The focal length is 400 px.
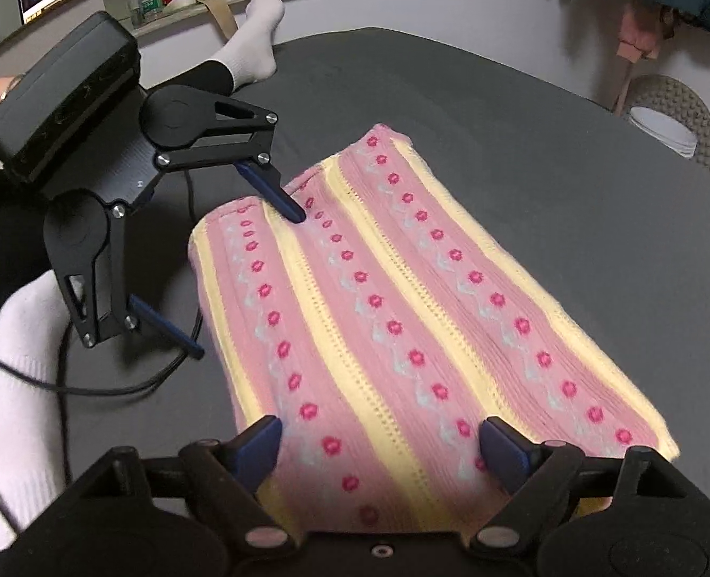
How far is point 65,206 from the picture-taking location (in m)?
0.16

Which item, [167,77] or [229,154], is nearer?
[229,154]

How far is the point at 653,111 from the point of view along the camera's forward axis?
3.082 ft

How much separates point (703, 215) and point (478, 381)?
314 millimetres

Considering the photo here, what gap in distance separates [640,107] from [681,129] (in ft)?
0.53

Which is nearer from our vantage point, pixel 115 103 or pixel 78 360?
pixel 115 103

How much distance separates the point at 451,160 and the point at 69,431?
367 mm

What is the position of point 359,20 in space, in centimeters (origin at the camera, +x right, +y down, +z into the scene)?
(-0.2, -65.5, 79.8)

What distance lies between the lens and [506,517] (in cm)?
5.6

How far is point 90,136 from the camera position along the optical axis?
0.15 metres

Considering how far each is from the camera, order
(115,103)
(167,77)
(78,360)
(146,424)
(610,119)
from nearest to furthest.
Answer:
(115,103)
(146,424)
(78,360)
(610,119)
(167,77)

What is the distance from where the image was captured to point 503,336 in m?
0.17

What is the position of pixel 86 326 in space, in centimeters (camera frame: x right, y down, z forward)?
(-14.3, 1.6, 17.4)

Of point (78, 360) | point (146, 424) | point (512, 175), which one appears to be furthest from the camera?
point (512, 175)

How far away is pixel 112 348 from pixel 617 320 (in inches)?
13.24

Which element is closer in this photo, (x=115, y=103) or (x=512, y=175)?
(x=115, y=103)

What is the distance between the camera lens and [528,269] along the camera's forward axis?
0.773ft

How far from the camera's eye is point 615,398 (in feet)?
0.46

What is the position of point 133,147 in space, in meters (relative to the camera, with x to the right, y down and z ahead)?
(-0.115, -0.075, 0.172)

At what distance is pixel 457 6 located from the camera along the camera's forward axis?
0.86 meters

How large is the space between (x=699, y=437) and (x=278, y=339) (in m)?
0.23

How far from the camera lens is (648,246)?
0.785ft

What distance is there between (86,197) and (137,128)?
0.143ft
